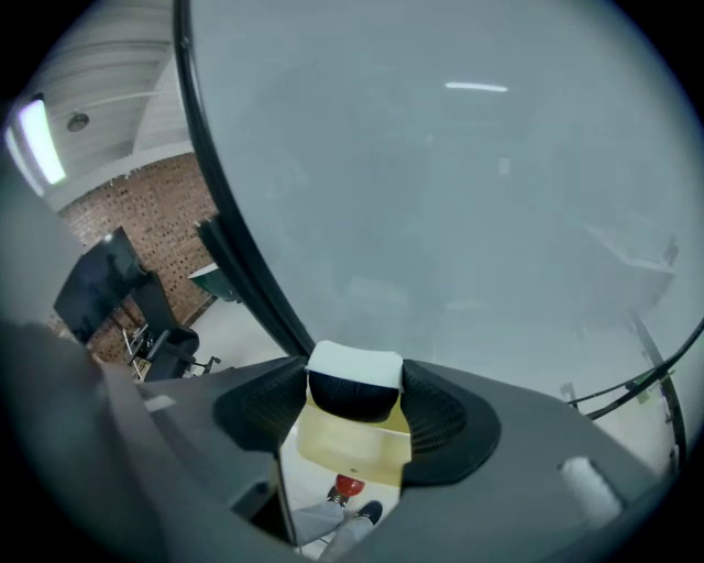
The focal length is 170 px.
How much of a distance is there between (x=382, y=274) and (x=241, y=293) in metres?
0.105

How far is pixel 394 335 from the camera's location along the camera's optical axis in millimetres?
109

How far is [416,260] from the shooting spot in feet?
0.229

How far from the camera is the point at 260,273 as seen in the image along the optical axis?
0.362ft

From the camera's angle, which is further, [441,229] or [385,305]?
[385,305]

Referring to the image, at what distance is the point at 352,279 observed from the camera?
3.49 inches

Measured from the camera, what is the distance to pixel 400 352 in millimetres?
121

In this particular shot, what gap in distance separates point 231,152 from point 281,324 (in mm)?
131

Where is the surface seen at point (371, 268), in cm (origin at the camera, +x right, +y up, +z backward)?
(0.9, 0.5, -8.0)

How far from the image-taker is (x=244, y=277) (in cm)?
10.8

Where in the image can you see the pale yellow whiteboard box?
(352,445)

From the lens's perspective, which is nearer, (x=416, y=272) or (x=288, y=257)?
(x=416, y=272)

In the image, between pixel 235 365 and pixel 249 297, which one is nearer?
pixel 249 297

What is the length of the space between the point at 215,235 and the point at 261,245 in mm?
35

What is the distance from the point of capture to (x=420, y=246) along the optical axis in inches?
2.57

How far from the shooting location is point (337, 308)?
4.30 inches

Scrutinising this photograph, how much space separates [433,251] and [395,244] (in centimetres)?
1.6

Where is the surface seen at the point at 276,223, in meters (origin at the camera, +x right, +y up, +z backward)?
(-0.040, 0.029, -0.080)

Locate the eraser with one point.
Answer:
(353, 384)

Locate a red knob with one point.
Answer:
(347,486)
